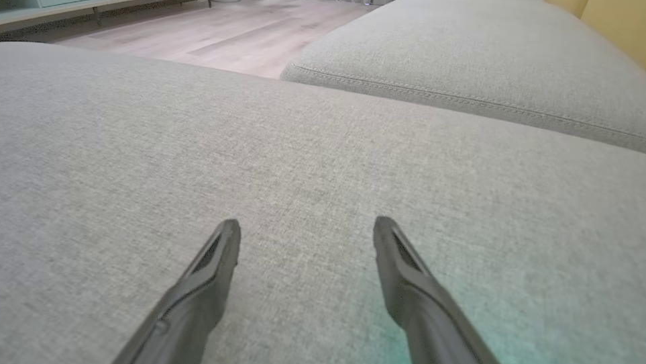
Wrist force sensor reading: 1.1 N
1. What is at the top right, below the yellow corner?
It is a grey fabric cushion with a stitched seam.
2. camera to the surface at (394, 252) distance pls
Answer in cm.
about 9.1 cm
3. Work out whether the surface at (294, 246) or the surface at (67, 352) is the more distant one.
the surface at (294, 246)
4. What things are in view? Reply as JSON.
["gripper fingers", "grey fabric cushions", "wood-look floor", "yellow surface"]
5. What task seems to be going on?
Unclear; an empty gripper over grey fabric
6. Between the point near (643, 1) and the surface at (221, 294), which is at greater depth?
the point near (643, 1)
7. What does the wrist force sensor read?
1.1 N
8. Distance of the surface at (316, 9) from the lens? Answer in cm.
about 286.0 cm
